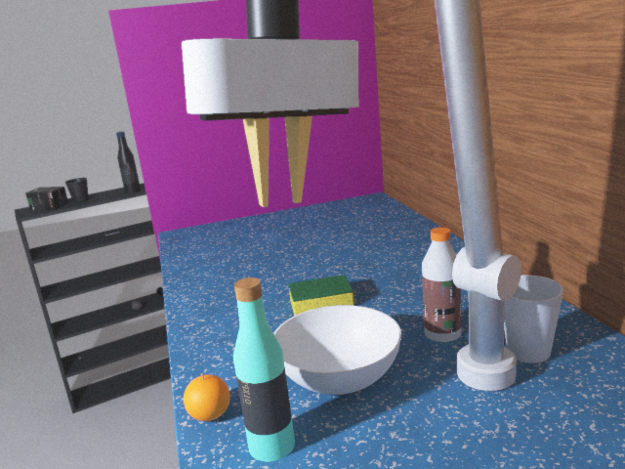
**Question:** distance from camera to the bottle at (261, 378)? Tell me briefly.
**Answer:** Close to 66.6 centimetres.

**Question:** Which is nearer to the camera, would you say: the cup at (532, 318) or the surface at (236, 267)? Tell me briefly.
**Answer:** The cup at (532, 318) is the nearer one.

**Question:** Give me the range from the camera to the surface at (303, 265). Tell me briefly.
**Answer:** Looks like 128.7 centimetres.

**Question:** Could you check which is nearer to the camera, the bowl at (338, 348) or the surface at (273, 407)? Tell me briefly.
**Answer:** The surface at (273, 407) is closer.

